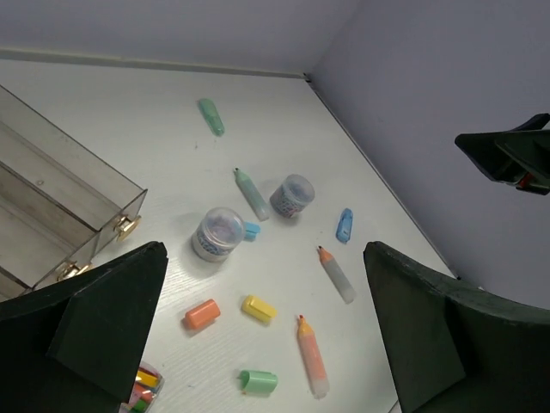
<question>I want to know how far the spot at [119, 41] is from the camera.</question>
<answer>About 596mm.</answer>
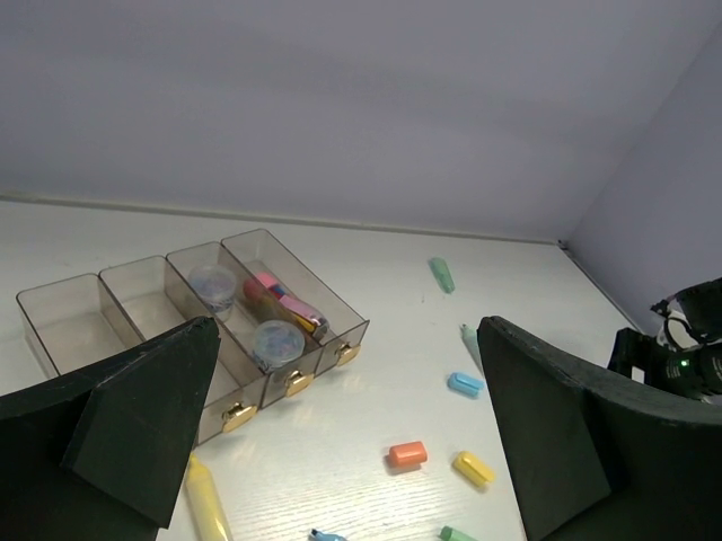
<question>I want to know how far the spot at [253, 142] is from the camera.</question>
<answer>About 721mm.</answer>
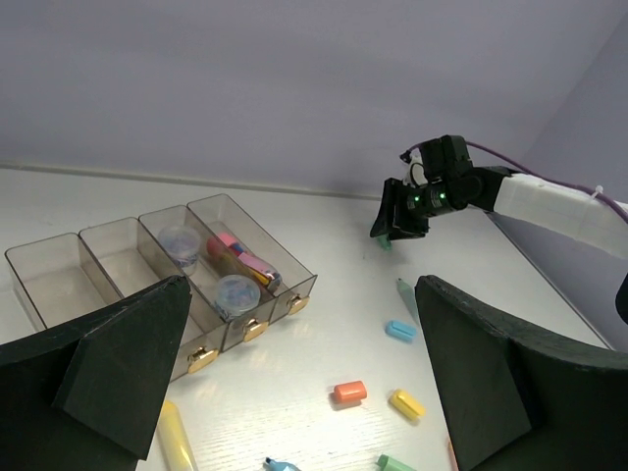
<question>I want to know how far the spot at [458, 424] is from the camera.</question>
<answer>About 108mm.</answer>
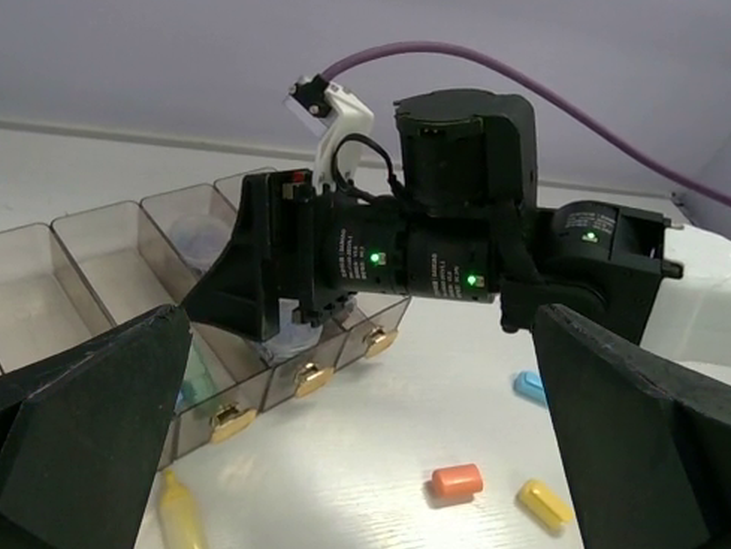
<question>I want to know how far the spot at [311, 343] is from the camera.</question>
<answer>About 503mm.</answer>
